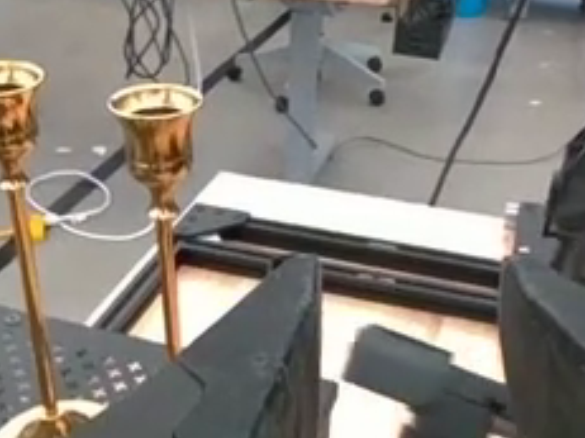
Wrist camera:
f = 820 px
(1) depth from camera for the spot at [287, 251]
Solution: 30.8 inches
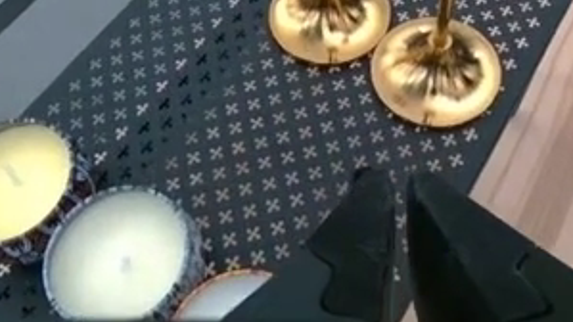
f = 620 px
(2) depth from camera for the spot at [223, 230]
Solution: 11.7 inches
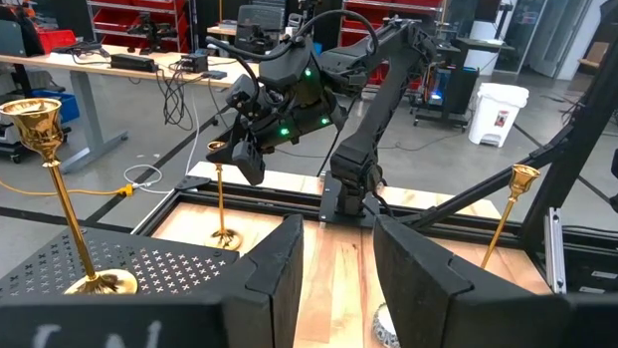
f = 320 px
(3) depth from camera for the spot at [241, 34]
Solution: 103.2 inches
